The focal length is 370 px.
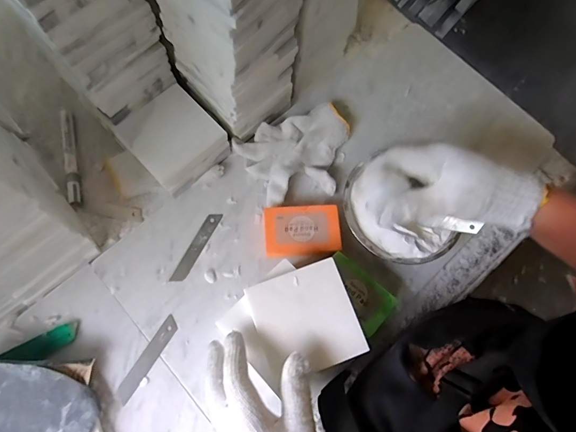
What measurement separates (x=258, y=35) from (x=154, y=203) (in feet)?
0.885

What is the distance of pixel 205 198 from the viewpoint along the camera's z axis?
502 mm

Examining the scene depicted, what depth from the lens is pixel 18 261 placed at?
0.393 meters

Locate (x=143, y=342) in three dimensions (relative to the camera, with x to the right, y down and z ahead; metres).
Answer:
(-0.172, 0.151, 0.452)

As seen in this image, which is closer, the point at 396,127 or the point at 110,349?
the point at 110,349

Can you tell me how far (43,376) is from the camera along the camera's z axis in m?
0.422

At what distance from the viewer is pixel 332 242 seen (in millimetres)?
467

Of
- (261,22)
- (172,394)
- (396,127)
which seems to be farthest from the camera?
(396,127)

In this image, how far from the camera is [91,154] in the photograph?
0.525 meters

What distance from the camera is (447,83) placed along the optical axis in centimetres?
57.9

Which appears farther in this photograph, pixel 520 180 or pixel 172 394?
pixel 172 394

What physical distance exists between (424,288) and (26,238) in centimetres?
46.3

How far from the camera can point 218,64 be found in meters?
0.370

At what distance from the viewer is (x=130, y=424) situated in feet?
1.388

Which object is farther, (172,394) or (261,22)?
(172,394)

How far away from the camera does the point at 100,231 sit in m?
0.497

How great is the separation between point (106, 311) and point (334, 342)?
0.278 m

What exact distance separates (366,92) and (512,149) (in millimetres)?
247

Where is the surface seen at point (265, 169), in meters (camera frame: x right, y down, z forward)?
(-0.030, -0.064, 0.504)

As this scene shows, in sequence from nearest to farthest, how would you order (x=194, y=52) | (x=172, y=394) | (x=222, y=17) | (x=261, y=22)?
1. (x=222, y=17)
2. (x=261, y=22)
3. (x=194, y=52)
4. (x=172, y=394)

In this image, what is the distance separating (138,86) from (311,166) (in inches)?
9.46

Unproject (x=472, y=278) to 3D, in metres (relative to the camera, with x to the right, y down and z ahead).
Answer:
(0.246, 0.083, 0.506)

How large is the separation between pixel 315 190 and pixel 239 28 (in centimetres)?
25.2
